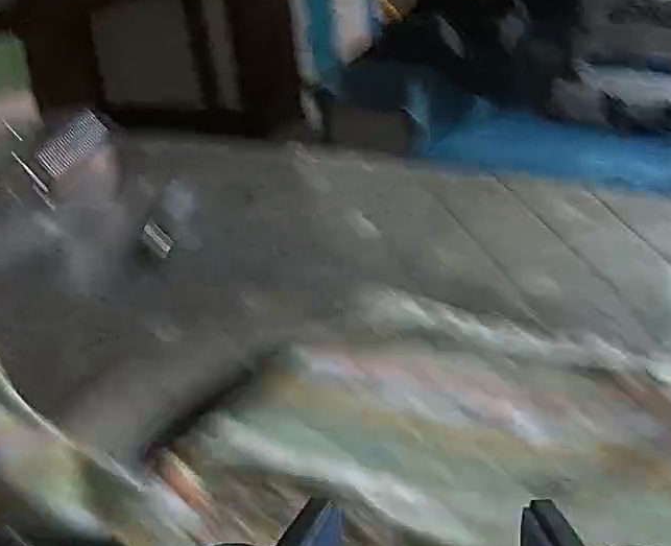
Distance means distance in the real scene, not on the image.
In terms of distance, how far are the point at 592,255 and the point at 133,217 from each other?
0.381 metres

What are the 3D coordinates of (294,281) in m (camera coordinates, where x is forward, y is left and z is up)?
(0.511, 0.027, -0.005)

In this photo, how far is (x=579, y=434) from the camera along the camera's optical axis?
33.8 cm

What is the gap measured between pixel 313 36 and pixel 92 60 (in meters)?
1.016

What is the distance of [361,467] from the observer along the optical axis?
343mm

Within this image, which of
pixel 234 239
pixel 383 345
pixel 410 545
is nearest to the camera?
pixel 410 545

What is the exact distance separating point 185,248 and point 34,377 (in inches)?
6.66

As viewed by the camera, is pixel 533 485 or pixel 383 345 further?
pixel 383 345

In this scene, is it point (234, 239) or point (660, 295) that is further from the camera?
point (234, 239)

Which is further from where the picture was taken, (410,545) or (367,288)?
(367,288)

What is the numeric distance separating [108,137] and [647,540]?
0.594 meters

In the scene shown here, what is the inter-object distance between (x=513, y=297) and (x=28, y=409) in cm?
29.1

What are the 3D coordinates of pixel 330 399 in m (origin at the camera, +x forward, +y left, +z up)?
(0.392, 0.003, -0.064)

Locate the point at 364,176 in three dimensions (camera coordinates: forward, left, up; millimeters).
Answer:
(660, -24, 82)

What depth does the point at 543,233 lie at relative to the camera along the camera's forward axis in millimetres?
526

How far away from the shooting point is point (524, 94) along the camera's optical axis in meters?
1.792

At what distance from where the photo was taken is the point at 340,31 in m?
3.694

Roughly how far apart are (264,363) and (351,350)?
0.049 m

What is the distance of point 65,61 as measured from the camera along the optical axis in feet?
10.496

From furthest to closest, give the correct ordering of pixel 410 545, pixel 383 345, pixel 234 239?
1. pixel 234 239
2. pixel 383 345
3. pixel 410 545

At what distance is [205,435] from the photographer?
0.381 meters

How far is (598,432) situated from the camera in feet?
1.105

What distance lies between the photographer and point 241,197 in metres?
0.655
